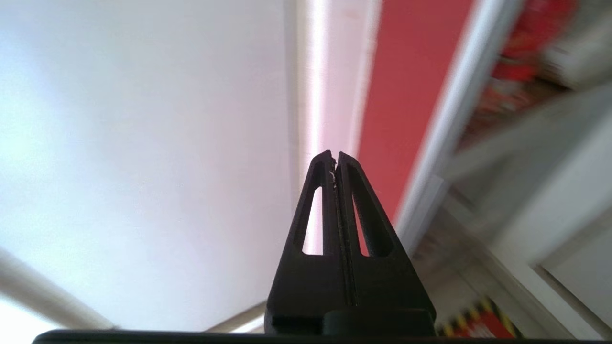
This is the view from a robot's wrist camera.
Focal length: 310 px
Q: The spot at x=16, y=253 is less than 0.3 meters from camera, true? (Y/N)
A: N.
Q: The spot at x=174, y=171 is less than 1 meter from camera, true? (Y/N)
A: Y.
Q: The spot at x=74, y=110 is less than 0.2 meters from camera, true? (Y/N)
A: N.
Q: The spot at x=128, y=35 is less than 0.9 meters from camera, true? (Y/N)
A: Y.
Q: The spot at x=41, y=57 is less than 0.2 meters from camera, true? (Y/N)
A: N.
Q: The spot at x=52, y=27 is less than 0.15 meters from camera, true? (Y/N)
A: N.
